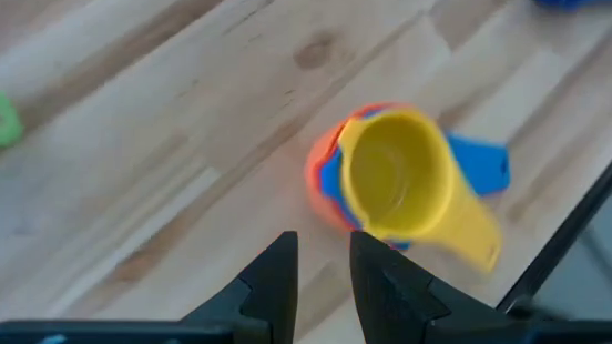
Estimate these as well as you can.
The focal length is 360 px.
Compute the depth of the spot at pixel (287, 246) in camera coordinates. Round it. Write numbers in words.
nine centimetres

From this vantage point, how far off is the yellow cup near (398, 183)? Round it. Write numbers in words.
twenty-four centimetres

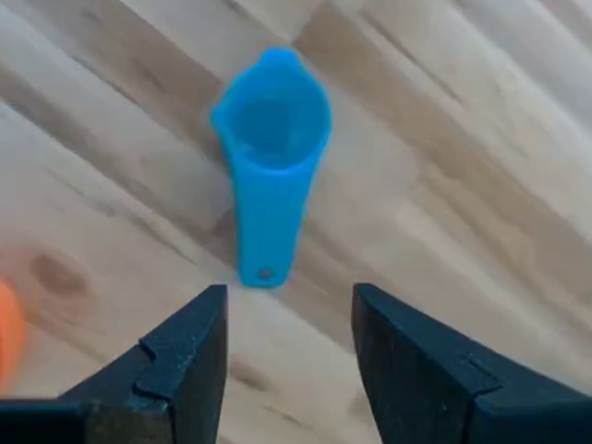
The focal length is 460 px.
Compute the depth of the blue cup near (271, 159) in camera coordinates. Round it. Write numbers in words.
twenty-seven centimetres

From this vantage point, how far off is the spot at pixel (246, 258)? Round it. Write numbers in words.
twenty-seven centimetres

